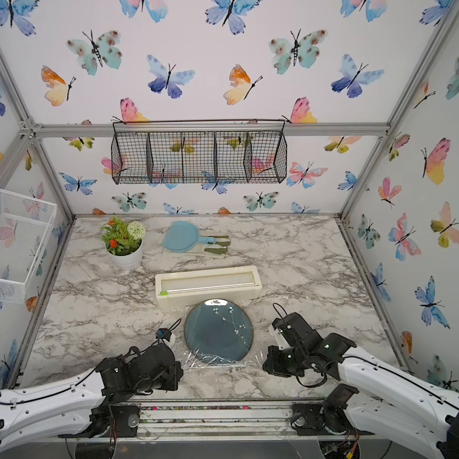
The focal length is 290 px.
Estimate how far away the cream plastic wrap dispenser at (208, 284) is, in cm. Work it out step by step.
Endpoints: (206, 269), (209, 300)
Actual size ≈ 10.6 cm
Size in pixels = √((209 - 206)² + (300 - 269)²) = 31 px
Depth = focal length · actual size / size in pixels = 290 · 10.6 / 31 = 99.2 cm
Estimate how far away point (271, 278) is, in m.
1.042
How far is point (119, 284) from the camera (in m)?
1.024
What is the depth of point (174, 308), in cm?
96.0
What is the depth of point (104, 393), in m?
0.556
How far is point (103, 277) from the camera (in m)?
1.041
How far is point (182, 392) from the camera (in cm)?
80.4
